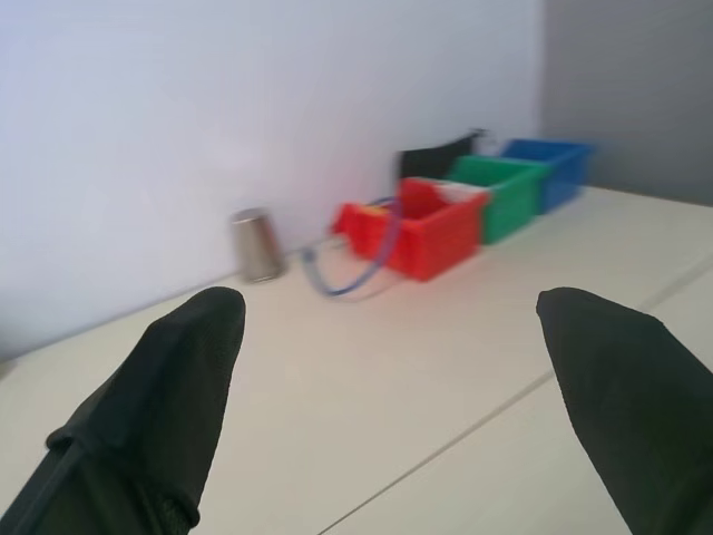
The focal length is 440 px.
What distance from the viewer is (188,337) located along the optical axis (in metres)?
0.07

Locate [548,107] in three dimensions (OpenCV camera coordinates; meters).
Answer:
(0.364, -0.311, 0.833)

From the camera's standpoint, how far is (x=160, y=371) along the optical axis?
0.211 feet

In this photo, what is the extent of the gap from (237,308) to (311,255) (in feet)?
1.79

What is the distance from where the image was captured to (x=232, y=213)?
0.59 m

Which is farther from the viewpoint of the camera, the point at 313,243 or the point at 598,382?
the point at 313,243

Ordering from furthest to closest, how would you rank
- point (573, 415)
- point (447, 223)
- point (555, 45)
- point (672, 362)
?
point (555, 45), point (447, 223), point (573, 415), point (672, 362)

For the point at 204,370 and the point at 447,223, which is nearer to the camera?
the point at 204,370

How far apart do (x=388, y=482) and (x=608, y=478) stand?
0.714 ft

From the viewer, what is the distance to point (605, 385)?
0.08 meters

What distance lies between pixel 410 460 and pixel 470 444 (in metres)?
0.04

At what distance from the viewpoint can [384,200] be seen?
71.3 centimetres

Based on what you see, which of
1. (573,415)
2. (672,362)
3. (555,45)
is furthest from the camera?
(555,45)

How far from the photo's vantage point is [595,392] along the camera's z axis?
0.08 meters

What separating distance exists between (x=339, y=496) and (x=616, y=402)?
234 millimetres

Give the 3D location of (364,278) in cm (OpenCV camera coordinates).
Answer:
(0.9, 0.9, 54.8)

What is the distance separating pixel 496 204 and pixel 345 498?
1.354ft

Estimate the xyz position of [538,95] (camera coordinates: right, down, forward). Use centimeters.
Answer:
(34.7, -33.7, 84.0)

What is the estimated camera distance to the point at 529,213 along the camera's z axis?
622 mm

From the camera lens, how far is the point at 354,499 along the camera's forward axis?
0.867ft

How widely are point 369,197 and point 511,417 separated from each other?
0.46 meters

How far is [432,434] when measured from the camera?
302 millimetres
